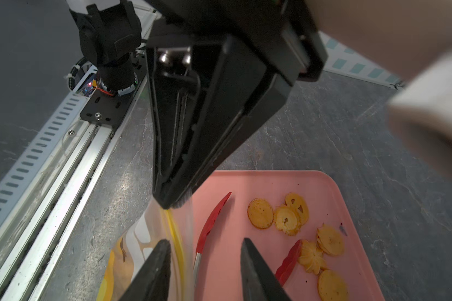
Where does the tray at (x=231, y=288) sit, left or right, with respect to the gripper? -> Right
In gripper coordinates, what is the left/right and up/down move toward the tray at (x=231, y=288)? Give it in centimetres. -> Right 3.2 centimetres and down 17.1 centimetres
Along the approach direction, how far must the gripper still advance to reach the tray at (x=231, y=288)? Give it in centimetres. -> Approximately 7.7 centimetres
